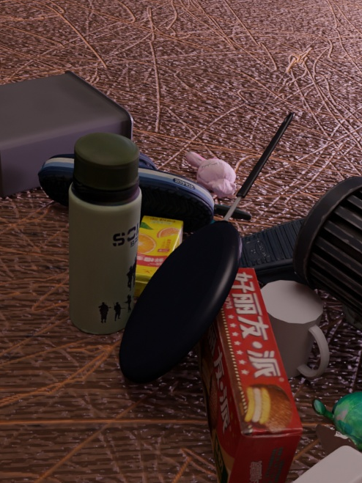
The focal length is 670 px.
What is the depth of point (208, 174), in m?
1.071
